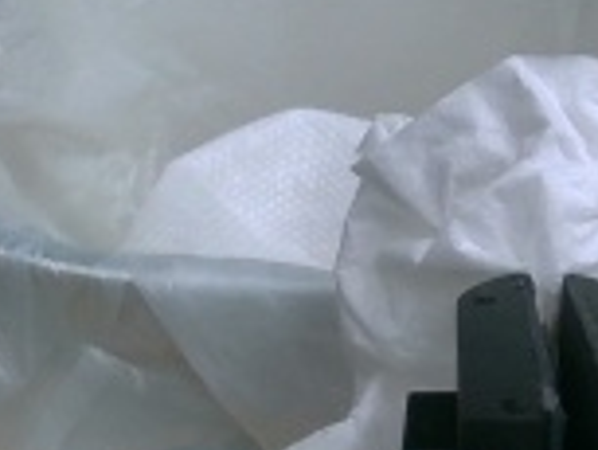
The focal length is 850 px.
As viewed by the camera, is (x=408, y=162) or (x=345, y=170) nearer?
(x=408, y=162)

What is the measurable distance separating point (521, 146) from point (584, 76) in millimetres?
15

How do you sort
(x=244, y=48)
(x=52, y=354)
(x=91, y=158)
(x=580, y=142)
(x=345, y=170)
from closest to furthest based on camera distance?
(x=580, y=142) → (x=52, y=354) → (x=345, y=170) → (x=91, y=158) → (x=244, y=48)

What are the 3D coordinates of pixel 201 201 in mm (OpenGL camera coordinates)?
(-28, 7, -268)

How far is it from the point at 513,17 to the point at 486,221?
20.1 centimetres

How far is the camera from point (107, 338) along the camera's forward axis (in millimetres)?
215

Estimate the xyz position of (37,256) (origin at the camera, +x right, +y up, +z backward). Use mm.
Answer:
(-54, -7, -193)

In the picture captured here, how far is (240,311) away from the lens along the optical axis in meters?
0.18

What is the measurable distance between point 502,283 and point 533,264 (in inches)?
0.50

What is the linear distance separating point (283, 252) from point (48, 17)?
0.10 m

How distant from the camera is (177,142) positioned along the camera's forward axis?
348 mm

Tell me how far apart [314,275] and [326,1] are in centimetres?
16.7

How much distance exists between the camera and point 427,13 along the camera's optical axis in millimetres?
314

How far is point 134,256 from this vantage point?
0.635ft

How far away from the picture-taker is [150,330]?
19.6 cm

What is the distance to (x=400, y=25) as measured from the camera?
1.050 feet

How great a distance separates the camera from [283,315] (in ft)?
0.60

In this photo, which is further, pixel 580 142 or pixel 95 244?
pixel 95 244

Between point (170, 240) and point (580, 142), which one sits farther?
point (170, 240)

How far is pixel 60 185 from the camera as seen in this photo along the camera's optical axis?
0.30 m

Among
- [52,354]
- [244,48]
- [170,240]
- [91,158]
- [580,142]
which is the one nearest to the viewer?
[580,142]

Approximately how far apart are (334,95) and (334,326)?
0.586ft

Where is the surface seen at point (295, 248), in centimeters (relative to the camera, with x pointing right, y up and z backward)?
(0.0, -0.8, -27.2)
